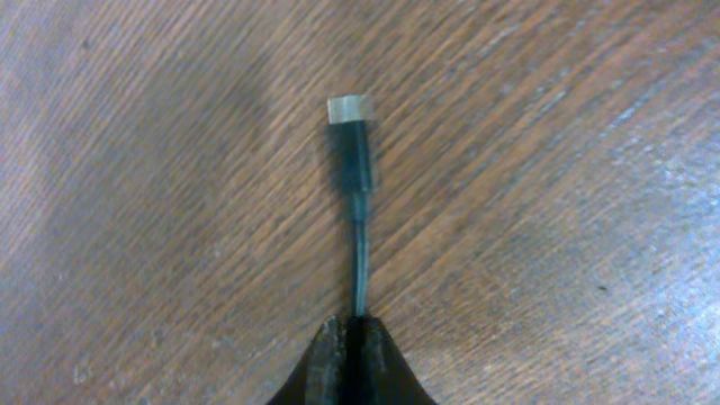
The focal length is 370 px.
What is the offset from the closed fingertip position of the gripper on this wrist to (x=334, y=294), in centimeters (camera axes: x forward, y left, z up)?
(1.1, 0.6, 0.8)

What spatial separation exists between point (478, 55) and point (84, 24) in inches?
5.30

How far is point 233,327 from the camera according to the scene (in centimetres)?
11.5

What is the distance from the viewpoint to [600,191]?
0.088 metres

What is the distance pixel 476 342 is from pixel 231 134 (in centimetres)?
9.3

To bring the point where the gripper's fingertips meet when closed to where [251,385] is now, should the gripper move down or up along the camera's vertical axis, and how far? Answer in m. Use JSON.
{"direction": "down", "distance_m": 0.023}

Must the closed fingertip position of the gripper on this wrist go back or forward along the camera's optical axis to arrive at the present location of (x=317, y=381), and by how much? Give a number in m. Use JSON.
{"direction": "back", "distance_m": 0.034}

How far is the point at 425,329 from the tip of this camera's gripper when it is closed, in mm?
20

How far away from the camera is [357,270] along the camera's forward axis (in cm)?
10.1

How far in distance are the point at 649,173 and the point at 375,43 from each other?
0.248 feet

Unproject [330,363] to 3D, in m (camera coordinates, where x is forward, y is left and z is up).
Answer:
(0.068, 0.005, -0.030)

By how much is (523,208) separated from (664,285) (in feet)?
0.116

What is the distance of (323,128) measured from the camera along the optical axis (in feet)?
0.347

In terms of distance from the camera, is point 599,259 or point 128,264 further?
point 128,264

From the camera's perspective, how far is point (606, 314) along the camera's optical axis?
8.8cm

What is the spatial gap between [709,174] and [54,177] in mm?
198

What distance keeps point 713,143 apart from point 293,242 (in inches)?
4.17

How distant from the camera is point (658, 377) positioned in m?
0.085

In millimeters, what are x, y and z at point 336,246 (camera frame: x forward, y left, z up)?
(105, 6, -13)

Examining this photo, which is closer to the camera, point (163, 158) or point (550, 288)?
point (550, 288)

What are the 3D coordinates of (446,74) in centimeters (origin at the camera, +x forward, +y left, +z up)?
(9.6, -2.4, 3.3)

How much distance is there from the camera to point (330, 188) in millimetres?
106

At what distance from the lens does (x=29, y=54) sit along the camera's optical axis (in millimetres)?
135

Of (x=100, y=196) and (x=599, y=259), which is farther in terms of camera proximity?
(x=100, y=196)

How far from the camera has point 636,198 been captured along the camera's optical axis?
0.086 meters
